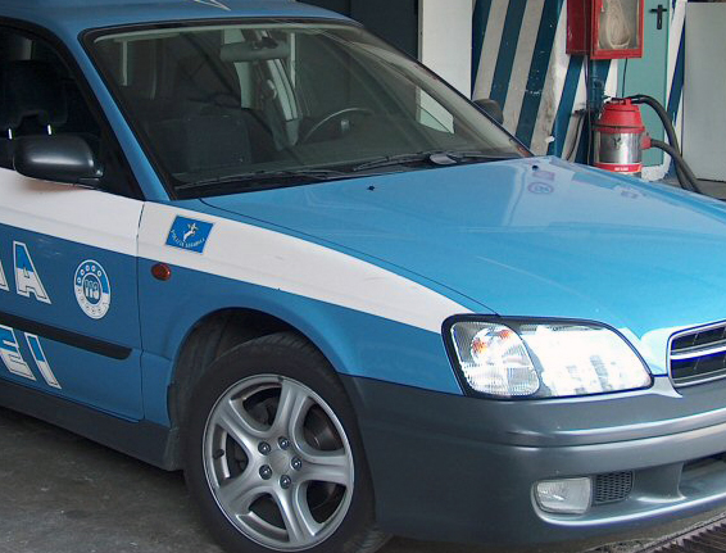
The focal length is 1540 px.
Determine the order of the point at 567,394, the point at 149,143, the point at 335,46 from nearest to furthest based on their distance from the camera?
the point at 567,394
the point at 149,143
the point at 335,46

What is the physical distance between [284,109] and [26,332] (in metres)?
1.04

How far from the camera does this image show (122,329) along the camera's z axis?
4.32m

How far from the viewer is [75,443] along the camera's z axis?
16.9 ft

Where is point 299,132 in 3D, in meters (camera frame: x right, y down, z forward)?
(-0.19, -0.44, 4.68)

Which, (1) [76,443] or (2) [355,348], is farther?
(1) [76,443]

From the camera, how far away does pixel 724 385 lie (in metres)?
3.82

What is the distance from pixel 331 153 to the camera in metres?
4.64

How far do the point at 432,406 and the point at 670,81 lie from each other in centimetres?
826

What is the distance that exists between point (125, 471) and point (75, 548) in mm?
651

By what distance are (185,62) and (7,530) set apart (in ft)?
4.94

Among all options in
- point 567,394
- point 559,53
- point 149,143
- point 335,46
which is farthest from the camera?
point 559,53

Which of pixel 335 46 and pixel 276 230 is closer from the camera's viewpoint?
pixel 276 230

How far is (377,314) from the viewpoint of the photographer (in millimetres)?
3707

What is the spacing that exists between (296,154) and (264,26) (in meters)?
0.67

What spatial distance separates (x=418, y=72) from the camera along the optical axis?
536 cm

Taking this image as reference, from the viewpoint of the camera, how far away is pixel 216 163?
14.5 feet

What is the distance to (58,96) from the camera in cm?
477

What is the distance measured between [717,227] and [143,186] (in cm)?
161

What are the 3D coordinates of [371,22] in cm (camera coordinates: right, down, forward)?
(5, -168, 1019)

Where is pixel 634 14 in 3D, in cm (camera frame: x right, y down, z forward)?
(180, -174, 1035)

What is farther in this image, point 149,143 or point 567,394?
point 149,143

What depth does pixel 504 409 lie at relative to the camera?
355 cm
